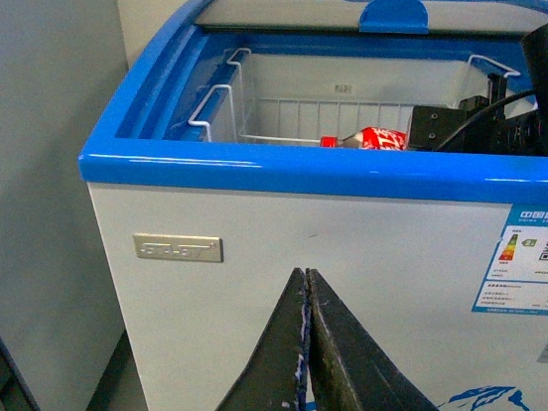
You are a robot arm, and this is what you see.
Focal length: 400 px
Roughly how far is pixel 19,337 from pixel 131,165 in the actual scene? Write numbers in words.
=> four hundred sixty-six millimetres
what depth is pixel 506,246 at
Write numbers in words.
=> two hundred eighty-nine millimetres
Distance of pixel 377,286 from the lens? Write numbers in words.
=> three hundred fourteen millimetres
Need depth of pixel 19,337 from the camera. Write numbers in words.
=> five hundred seventy-four millimetres
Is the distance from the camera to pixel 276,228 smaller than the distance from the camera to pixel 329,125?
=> yes
